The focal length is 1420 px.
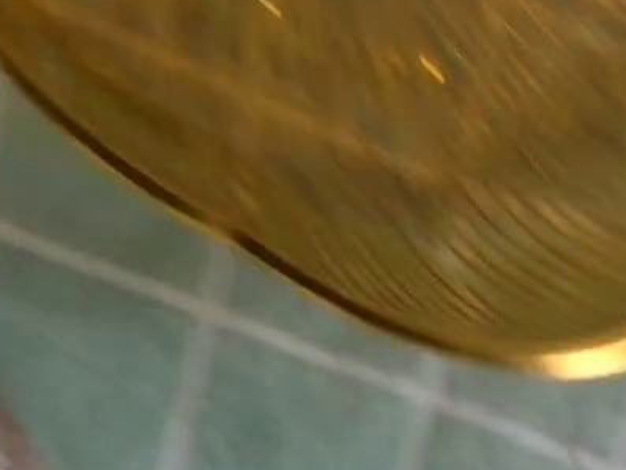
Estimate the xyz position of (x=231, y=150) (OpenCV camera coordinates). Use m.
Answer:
(-0.015, -0.015, 0.258)

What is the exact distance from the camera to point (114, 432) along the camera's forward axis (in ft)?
0.801

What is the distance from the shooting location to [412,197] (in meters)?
0.276

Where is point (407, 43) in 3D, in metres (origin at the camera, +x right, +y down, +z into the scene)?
(0.017, -0.037, 0.288)

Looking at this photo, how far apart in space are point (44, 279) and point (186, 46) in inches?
1.98

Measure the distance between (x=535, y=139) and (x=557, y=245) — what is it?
0.029 m

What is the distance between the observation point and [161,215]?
255 mm

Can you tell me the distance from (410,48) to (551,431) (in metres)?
0.081

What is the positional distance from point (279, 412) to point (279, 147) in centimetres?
4.8

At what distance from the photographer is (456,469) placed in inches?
11.12

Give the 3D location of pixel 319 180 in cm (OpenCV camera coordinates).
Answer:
(0.1, -1.0, 26.7)

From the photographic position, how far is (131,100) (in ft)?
0.815

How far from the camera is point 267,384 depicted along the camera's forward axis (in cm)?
26.2

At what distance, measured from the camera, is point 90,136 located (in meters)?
0.221

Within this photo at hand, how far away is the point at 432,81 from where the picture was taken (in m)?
0.290

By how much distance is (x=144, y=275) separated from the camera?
25.1 centimetres
